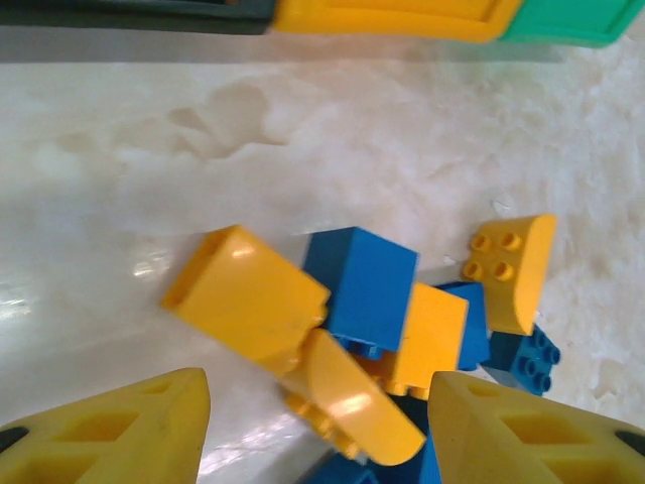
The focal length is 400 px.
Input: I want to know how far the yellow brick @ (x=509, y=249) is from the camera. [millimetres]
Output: about 192 mm
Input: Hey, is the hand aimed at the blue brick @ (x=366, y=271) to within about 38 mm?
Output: yes
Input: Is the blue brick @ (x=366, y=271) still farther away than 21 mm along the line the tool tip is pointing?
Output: yes
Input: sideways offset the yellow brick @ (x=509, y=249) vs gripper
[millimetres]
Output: 92 mm right
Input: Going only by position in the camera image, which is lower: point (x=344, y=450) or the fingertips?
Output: point (x=344, y=450)
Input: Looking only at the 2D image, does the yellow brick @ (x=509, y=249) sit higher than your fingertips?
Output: yes
